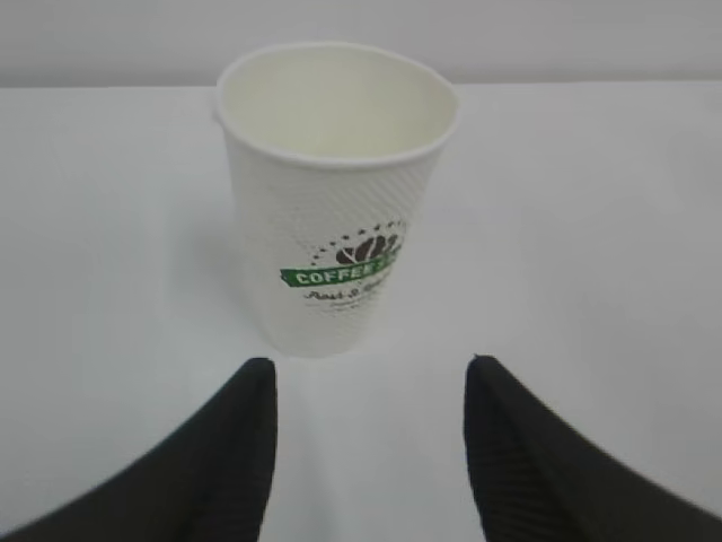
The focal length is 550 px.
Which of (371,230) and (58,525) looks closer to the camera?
(58,525)

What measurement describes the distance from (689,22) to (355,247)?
1.630 feet

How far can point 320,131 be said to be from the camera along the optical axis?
0.789 ft

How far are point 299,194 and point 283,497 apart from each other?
0.112m

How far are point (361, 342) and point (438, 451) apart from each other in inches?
2.37

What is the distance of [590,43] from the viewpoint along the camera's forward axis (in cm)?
51.0

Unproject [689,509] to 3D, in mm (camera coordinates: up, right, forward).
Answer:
(-31, 39, 66)

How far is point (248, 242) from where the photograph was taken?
20.5 centimetres

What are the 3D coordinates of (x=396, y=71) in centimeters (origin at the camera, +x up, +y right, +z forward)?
(7.2, 1.4, 22.1)

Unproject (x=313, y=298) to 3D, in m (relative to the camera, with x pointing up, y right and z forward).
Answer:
(-0.018, -0.019, 0.215)

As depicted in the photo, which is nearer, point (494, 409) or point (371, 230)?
point (494, 409)

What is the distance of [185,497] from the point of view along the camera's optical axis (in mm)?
69

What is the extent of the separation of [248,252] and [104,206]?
0.455 feet

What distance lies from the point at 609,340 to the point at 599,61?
0.349 metres

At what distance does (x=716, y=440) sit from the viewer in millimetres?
246

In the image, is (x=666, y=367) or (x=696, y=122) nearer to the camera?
(x=666, y=367)

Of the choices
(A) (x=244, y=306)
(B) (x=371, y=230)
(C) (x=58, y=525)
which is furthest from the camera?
(A) (x=244, y=306)

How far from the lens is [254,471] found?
0.318 ft

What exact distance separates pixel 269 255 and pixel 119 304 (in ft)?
0.328

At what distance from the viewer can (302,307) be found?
0.220 m

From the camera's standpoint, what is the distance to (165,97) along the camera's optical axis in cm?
39.8

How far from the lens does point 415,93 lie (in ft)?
0.712

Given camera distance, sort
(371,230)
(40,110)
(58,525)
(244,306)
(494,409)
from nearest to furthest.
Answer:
1. (58,525)
2. (494,409)
3. (371,230)
4. (244,306)
5. (40,110)
